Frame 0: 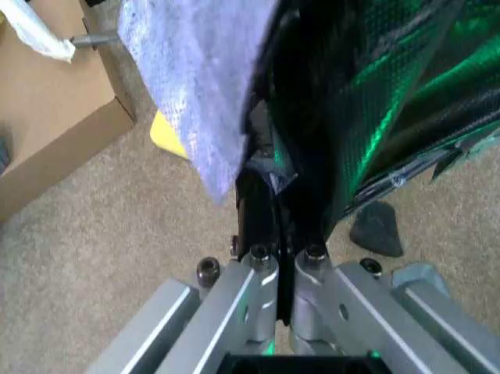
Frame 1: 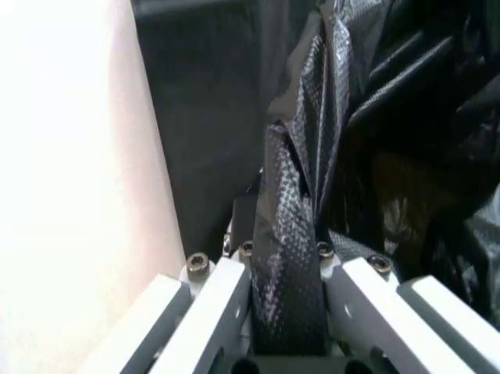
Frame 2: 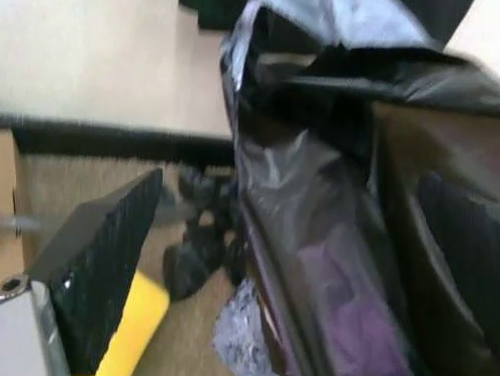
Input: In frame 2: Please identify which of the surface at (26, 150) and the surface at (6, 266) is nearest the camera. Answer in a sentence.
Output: Pretty sure it's the surface at (6, 266).
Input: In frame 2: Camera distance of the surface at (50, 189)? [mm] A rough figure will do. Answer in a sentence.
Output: The camera is 441 millimeters from the surface at (50, 189).
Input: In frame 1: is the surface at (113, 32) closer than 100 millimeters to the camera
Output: nope
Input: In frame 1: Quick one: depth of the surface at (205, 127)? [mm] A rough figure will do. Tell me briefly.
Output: Approximately 269 millimeters.
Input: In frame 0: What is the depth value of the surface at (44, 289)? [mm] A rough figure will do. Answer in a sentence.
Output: I'd estimate 310 millimeters.
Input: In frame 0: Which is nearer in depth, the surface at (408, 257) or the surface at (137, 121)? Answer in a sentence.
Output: It looks like the surface at (408, 257) is nearer.
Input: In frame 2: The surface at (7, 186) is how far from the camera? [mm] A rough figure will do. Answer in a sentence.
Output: That's 368 millimeters.
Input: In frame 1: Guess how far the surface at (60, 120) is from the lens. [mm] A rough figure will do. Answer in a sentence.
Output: That's 223 millimeters.
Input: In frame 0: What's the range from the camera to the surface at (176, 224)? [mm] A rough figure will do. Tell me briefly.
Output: Depth: 325 millimeters.
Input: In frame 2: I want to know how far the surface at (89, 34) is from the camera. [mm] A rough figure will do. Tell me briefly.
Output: Maybe 369 millimeters.
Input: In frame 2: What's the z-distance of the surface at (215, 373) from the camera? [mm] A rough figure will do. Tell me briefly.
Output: 412 millimeters, roughly.
